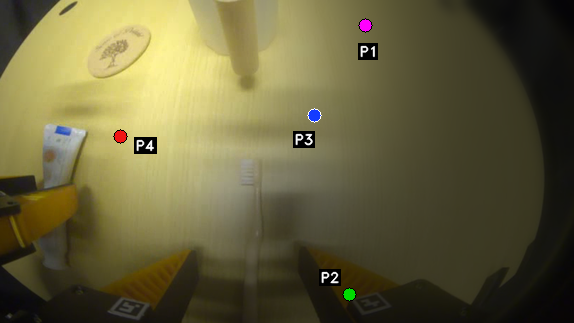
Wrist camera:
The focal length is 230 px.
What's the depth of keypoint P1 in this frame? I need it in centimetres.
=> 21.6
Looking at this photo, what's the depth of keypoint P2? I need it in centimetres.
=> 8.9
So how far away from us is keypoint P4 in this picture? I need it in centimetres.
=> 16.2
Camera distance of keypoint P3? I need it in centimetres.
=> 18.3
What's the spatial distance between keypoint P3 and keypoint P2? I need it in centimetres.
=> 14.7
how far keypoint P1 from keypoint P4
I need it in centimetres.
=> 29.9
